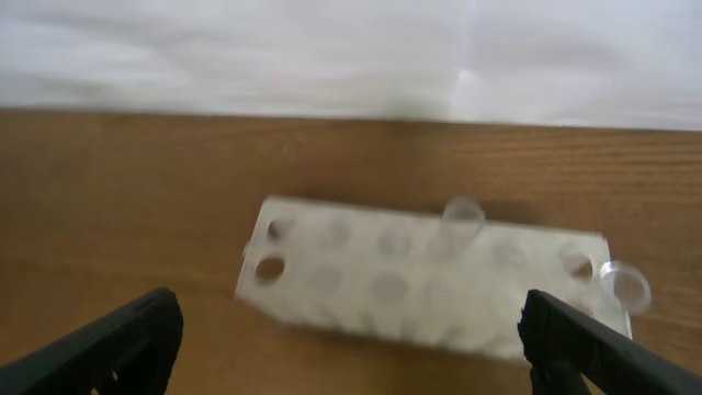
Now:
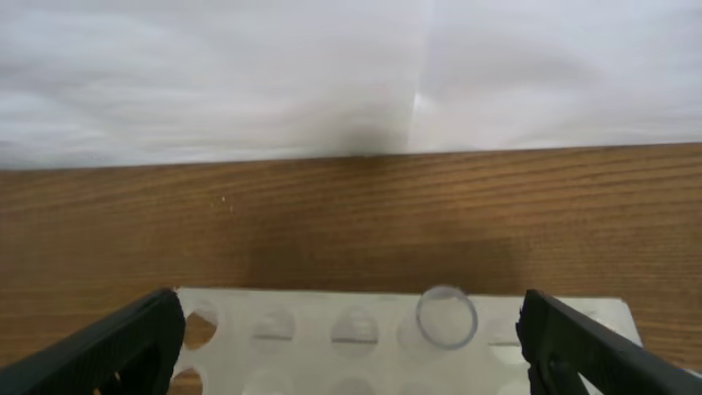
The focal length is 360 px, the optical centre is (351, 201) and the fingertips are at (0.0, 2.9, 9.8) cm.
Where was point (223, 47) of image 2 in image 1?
[299, 19]
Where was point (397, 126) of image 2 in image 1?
[440, 97]
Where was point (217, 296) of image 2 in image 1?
[295, 209]
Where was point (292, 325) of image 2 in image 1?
[347, 235]
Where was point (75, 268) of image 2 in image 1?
[166, 193]
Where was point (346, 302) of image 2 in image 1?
[390, 219]
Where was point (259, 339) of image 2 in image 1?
[323, 242]
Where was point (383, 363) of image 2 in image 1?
[414, 265]
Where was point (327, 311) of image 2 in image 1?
[375, 224]
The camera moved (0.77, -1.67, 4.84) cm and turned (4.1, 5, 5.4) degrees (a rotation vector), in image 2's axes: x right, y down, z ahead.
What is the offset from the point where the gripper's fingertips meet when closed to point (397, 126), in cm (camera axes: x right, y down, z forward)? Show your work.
Same point in image 1: (440, 97)
Lens distortion: small
Corrected for the turn = (440, 97) rotated by (-4.1, -5, -5.4) degrees = (397, 120)
Parallax in y = 120 − 126 = -6 px, too small to triangulate
Depth ≈ 26.9 cm
Right of the camera = (x − centre x) × depth / focal length = (397 − 351) × 26.9 / 360 = 3.4 cm
Down from the camera = (y − centre y) × depth / focal length = (126 − 201) × 26.9 / 360 = -5.6 cm
From the fingertips = (right, down, depth) − fingertips = (3.4, -5.6, 26.9) − (0.0, 2.9, 9.8) = (3.4, -8.5, 17.1) cm
Between the fingers? no
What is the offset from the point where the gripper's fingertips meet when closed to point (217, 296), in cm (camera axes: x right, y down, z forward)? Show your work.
Same point in image 1: (295, 209)
Lens distortion: small
Corrected for the turn = (295, 209) rotated by (-4.1, -5, -5.4) degrees = (264, 242)
Parallax in y = 242 − 296 = -54 px
Pixels from centre = 242 − 201 = 41 px
Depth = (focal length × move down − pixels from centre × move ahead) / parallax = (360 × (-1.67) − 41 × 4.84) / (-54) = (-601.2 − 198.44) / (-54) = -799.64 / (-54) = 14.8 cm
Right of the camera = (x − centre x) × depth / focal length = (217 − 351) × 14.8 / 360 = -5.5 cm
Down from the camera = (y − centre y) × depth / focal length = (296 − 201) × 14.8 / 360 = 3.9 cm
From the fingertips = (right, down, depth) − fingertips = (-5.5, 3.9, 14.8) − (0.0, 2.9, 9.8) = (-5.5, 1.0, 5.0) cm
Between the fingers? no
